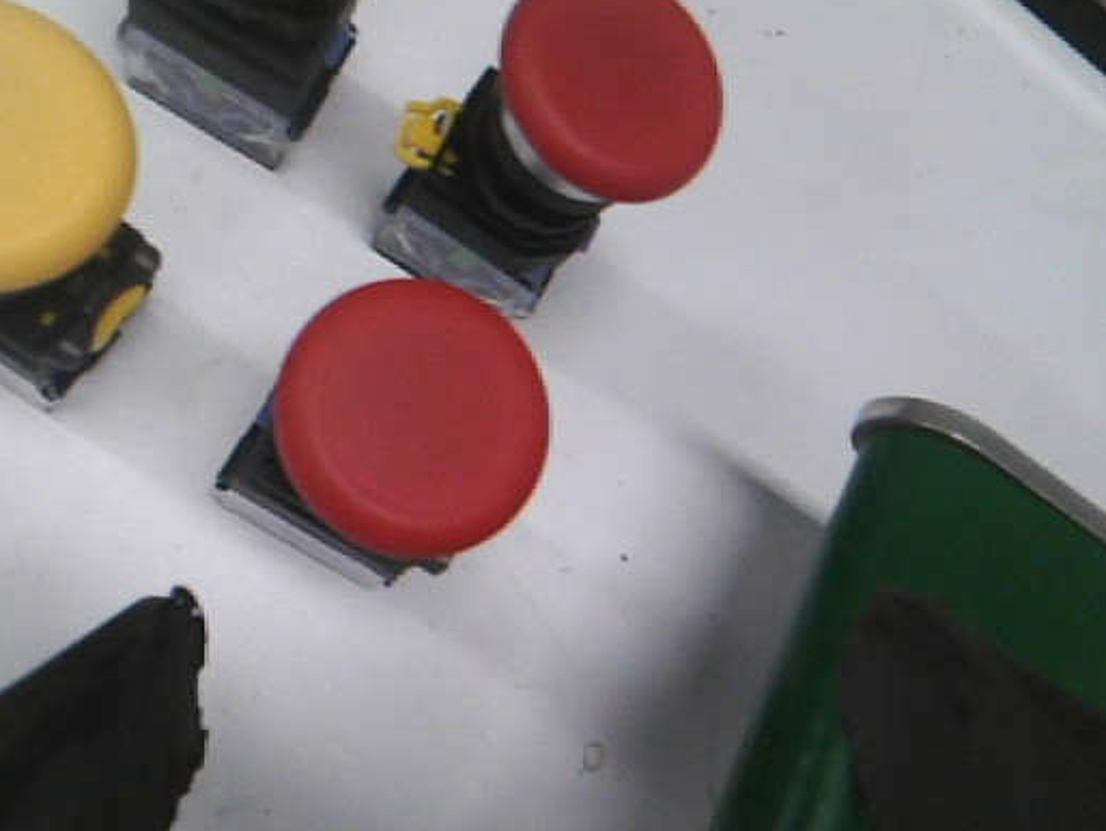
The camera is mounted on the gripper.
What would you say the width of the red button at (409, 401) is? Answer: 3.8 centimeters
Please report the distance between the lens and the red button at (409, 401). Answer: 14.2 centimeters
